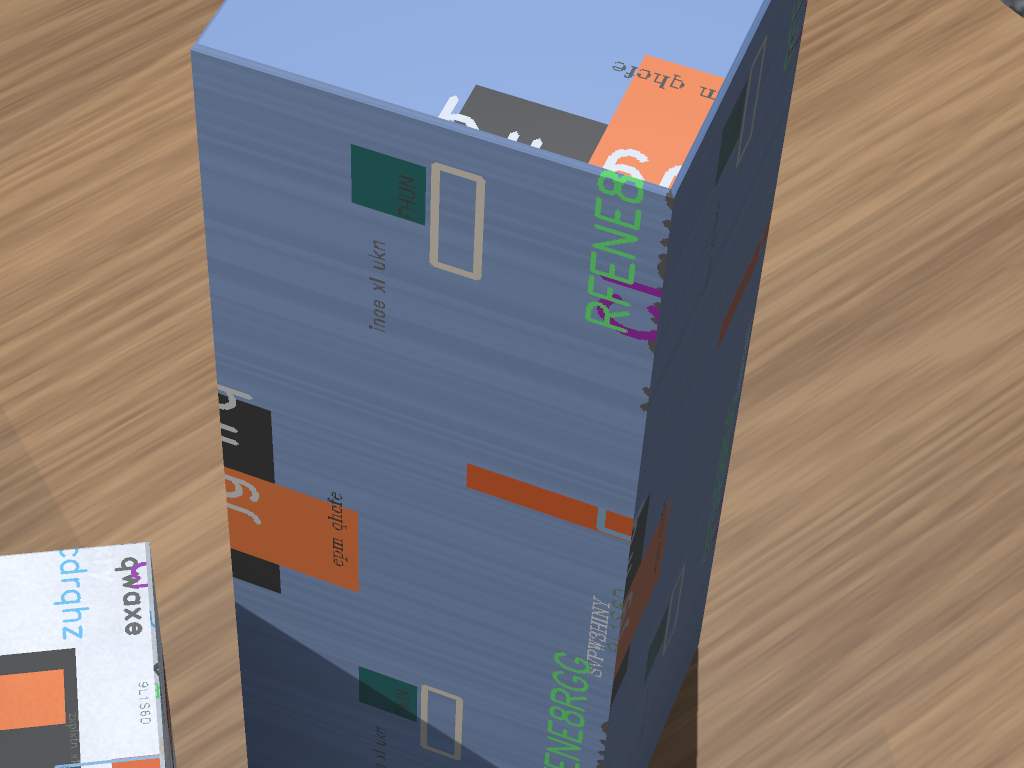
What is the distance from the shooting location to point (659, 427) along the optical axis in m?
0.401

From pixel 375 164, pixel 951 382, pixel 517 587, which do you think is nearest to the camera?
pixel 375 164

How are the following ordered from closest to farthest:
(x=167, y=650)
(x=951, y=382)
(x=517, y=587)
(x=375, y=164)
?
(x=375, y=164)
(x=517, y=587)
(x=167, y=650)
(x=951, y=382)

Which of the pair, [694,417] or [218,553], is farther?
[218,553]

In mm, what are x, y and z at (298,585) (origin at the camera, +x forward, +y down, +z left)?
(457, 36, 38)

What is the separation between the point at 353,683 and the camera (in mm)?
475

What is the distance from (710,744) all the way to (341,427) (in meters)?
0.155

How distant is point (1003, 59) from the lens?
67.3 centimetres

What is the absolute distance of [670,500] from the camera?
0.439 meters

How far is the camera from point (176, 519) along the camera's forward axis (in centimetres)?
56.9

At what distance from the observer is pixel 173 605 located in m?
0.554

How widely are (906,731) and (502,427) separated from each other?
0.580ft

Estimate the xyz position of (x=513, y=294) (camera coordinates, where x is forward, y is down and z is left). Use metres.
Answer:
(0.376, -0.013, 0.000)

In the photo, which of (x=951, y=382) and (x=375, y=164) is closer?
(x=375, y=164)

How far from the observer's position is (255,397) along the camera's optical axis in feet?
1.378

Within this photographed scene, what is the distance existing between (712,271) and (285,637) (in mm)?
119

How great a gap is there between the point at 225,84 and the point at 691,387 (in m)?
0.099

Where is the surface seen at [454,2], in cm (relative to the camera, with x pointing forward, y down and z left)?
(37.1, -5.5, 0.8)

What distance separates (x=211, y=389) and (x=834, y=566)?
148mm

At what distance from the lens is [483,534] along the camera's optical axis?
0.424 m

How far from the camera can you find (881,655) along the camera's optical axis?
553 millimetres

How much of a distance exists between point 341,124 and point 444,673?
0.434 ft
